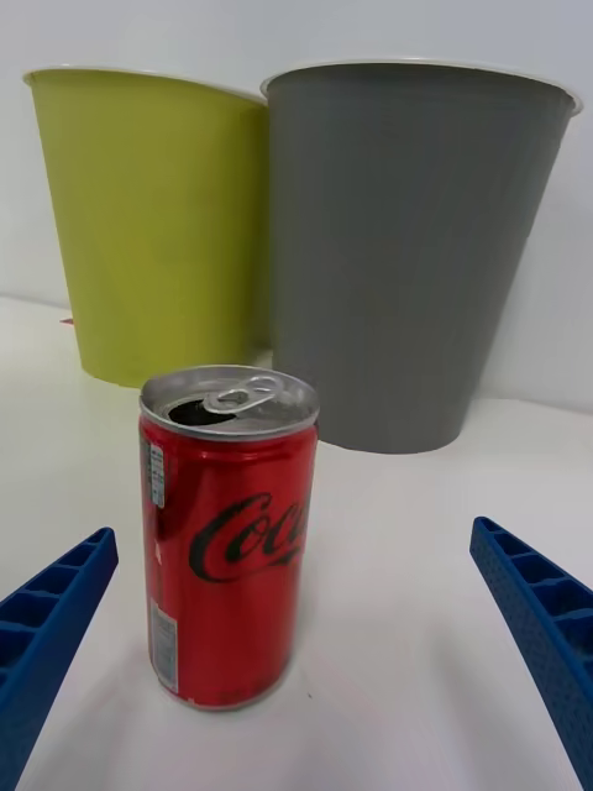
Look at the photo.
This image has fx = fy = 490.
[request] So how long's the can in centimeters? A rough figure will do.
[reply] 11 centimeters
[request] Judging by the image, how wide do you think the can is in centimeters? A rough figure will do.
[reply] 5 centimeters
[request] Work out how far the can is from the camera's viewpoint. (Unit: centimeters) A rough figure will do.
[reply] 13 centimeters
